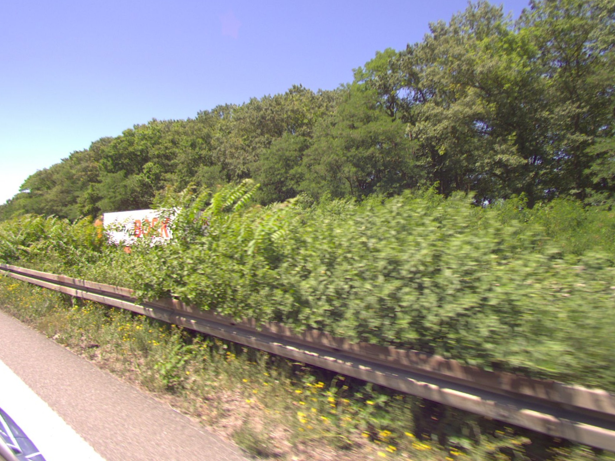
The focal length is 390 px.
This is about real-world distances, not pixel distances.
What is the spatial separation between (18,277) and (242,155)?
150ft

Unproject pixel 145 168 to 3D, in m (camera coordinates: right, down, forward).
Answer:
(-28.62, -10.71, 68.63)

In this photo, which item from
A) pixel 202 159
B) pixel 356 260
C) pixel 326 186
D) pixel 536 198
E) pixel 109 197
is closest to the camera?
pixel 356 260

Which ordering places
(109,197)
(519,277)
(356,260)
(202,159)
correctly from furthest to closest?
(109,197), (202,159), (356,260), (519,277)

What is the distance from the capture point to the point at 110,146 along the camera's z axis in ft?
241

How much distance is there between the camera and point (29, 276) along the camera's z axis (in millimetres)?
8832

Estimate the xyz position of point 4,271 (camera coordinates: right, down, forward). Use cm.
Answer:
(-803, 106, 1030)

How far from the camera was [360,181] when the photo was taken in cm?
4511

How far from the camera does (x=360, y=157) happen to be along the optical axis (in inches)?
1519

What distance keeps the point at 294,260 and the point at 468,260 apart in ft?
5.75

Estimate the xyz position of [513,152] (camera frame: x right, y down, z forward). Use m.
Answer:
(17.30, -6.35, 32.35)

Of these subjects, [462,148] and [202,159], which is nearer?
[462,148]

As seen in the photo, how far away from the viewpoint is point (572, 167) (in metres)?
37.4

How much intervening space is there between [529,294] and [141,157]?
82541 millimetres

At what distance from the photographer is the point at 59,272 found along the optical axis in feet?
28.1

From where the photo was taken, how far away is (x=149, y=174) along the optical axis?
77858 mm

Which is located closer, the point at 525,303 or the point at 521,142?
the point at 525,303

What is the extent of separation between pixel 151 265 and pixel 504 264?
5456 millimetres

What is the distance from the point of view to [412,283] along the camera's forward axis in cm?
261

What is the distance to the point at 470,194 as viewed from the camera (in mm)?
2802

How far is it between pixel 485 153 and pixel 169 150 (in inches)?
2381

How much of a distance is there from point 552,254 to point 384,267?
1.22 m

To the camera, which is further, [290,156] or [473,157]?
[290,156]
